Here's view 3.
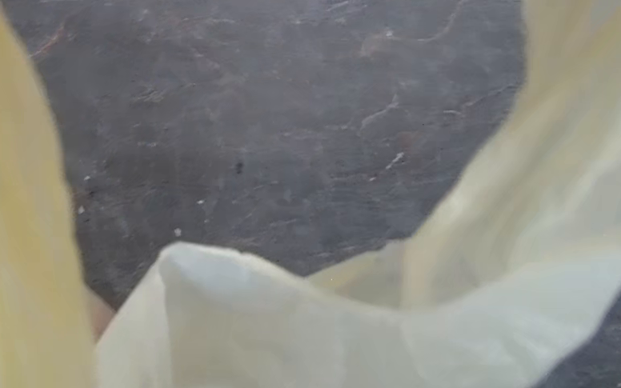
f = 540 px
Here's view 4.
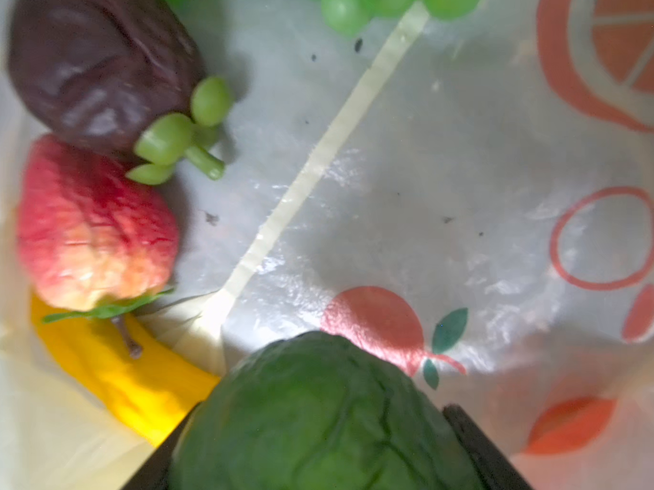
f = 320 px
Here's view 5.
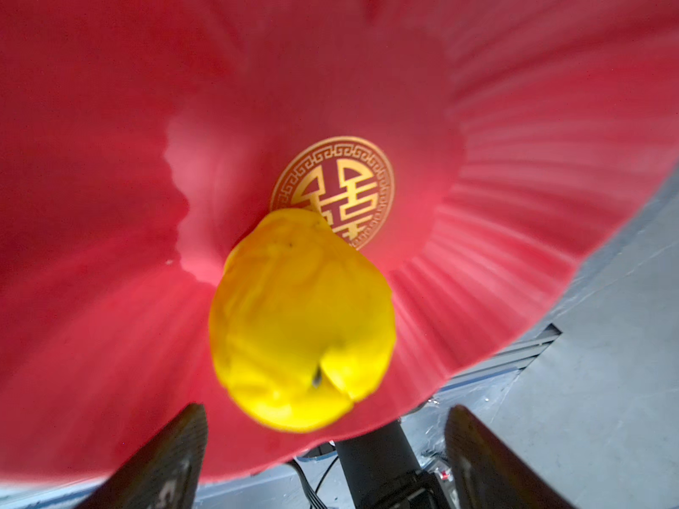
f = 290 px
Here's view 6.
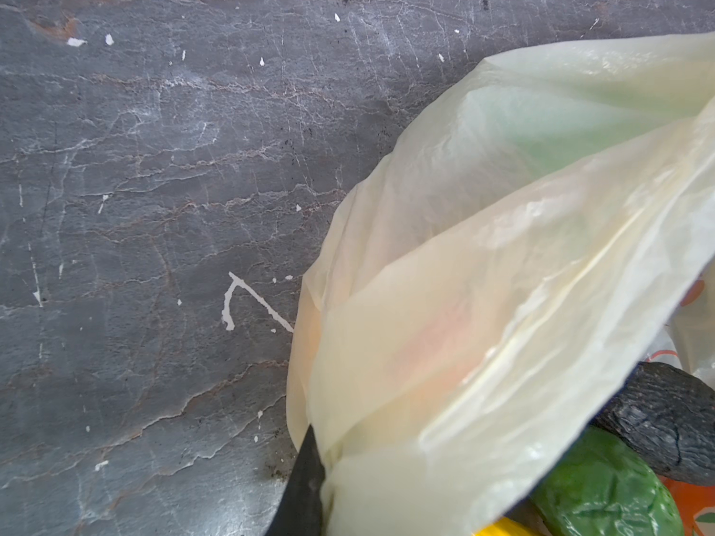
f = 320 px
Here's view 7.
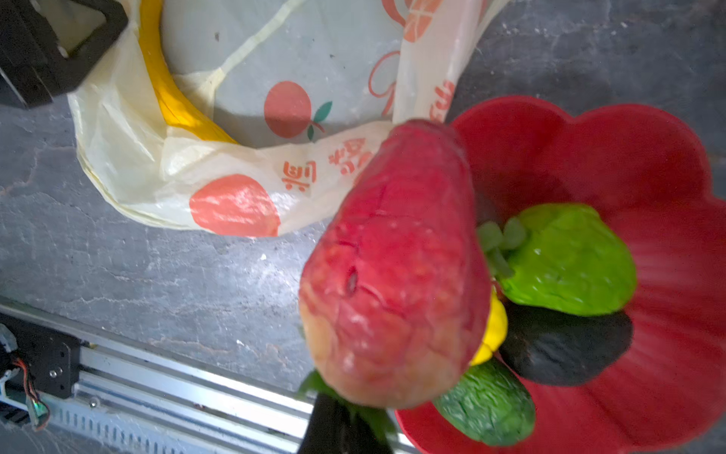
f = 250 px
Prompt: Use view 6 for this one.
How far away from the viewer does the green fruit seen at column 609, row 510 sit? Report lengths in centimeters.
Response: About 16.7 cm.

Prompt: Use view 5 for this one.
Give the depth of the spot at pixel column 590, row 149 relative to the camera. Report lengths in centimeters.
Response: 12.2 cm, roughly.

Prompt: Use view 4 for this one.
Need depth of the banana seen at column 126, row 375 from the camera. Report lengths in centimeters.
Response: About 13.4 cm.

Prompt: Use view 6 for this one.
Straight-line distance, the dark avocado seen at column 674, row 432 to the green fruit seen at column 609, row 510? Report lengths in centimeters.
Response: Looks like 4.8 cm.

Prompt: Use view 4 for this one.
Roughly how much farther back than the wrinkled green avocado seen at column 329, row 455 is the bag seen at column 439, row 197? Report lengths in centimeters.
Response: The bag seen at column 439, row 197 is 6.0 cm farther back.

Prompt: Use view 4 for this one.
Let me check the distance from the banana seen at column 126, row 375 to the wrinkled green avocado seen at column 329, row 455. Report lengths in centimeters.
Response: Close to 11.2 cm.

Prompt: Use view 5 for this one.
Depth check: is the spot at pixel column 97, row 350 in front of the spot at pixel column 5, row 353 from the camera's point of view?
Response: No.

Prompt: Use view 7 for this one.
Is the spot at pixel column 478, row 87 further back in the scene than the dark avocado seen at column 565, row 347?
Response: Yes.

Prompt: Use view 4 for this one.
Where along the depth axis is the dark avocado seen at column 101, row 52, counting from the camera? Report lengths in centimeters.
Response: That's 9.7 cm.

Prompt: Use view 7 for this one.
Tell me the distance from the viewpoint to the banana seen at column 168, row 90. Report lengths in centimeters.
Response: About 20.9 cm.

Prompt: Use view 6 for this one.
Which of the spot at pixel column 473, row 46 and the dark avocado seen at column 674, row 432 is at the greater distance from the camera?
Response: It would be the spot at pixel column 473, row 46.

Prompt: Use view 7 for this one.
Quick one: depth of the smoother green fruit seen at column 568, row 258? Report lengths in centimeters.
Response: Maybe 14.3 cm.

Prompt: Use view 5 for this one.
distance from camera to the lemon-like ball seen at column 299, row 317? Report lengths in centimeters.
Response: Depth: 7.9 cm.

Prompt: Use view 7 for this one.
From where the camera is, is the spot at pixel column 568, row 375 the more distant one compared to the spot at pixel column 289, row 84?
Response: No.

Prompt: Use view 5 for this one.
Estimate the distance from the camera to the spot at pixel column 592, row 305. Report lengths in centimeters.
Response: 38.3 cm, roughly.

